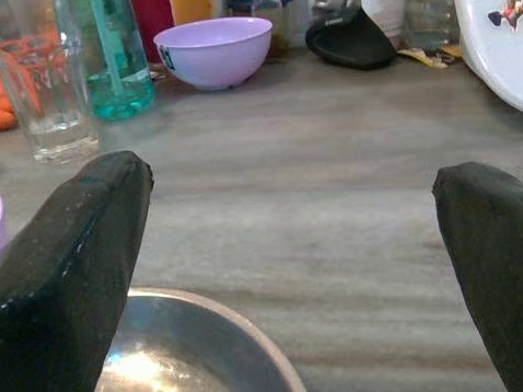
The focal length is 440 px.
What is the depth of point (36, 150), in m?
0.385
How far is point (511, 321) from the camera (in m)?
0.073
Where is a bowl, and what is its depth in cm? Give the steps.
Location: (213, 54)
Endpoints: (160, 53), (266, 53)
Size in the image = 266 - 160 = 106 px
Physical size ≈ 11.6 cm
Depth = focal length · physical size / size in the image = 440 · 11.6 / 106 = 48.2 cm
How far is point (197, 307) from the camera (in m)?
0.172
